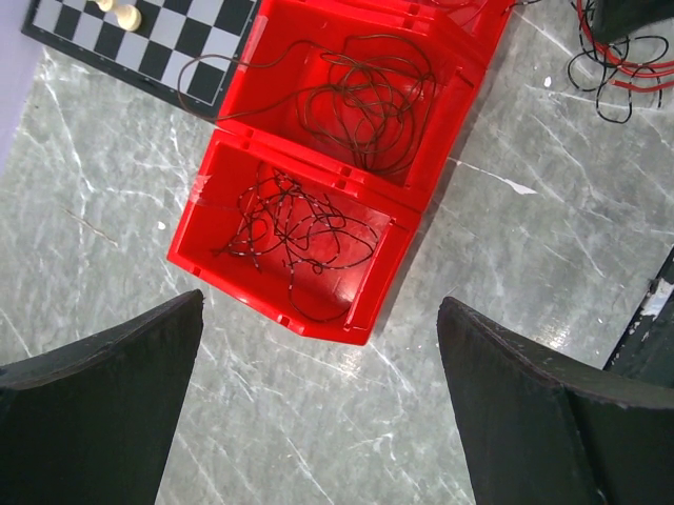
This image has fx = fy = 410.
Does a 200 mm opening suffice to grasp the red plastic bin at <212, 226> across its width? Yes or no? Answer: yes
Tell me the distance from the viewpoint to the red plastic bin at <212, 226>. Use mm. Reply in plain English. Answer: Estimated at 369 mm.
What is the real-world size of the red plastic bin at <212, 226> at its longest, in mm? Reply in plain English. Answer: close to 179 mm
